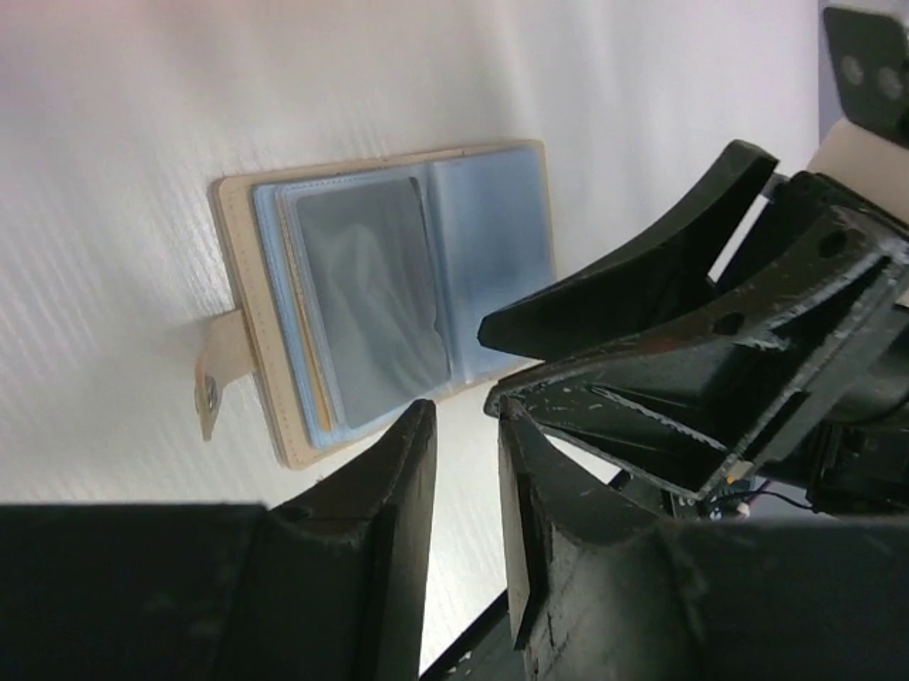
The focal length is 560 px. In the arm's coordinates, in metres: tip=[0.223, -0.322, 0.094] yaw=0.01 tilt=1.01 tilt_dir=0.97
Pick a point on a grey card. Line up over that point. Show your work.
Grey card: pixel (362, 301)
Where the gripper would land: (331, 378)
Offset right in the image ~ 0.013 m
Offset up in the image ~ 0.028 m
Image right, in the arm's axes = (cos(yaw), sin(yaw)) = (cos(0.01), sin(0.01)) = (1.000, 0.010)
Image up, in the arm's axes = (-sin(yaw), cos(yaw)) = (-0.010, 1.000)
Move = offset right * image right + offset up * image up = 0.013 * (1.000, 0.010) + 0.028 * (-0.010, 1.000) = (0.013, 0.028) m
Target = tip + move = (0.223, -0.322) + (0.013, 0.028) = (0.236, -0.294) m
Length of the move = sqrt(0.013**2 + 0.028**2) = 0.031 m
Already lined up (within 0.02 m)? 0.031 >= 0.02, so no
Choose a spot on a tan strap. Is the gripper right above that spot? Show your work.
Tan strap: pixel (212, 372)
Where the gripper would land: (331, 378)
Offset right in the image ~ -0.041 m
Offset up in the image ~ 0.006 m
Image right, in the arm's axes = (cos(yaw), sin(yaw)) = (cos(0.01), sin(0.01)) = (1.000, 0.010)
Image up, in the arm's axes = (-sin(yaw), cos(yaw)) = (-0.010, 1.000)
Move = offset right * image right + offset up * image up = -0.041 * (1.000, 0.010) + 0.006 * (-0.010, 1.000) = (-0.041, 0.006) m
Target = tip + move = (0.223, -0.322) + (-0.041, 0.006) = (0.182, -0.316) m
Length of the move = sqrt((-0.041)**2 + 0.006**2) = 0.041 m
Lined up (within 0.02 m)? 0.041 >= 0.02, so no
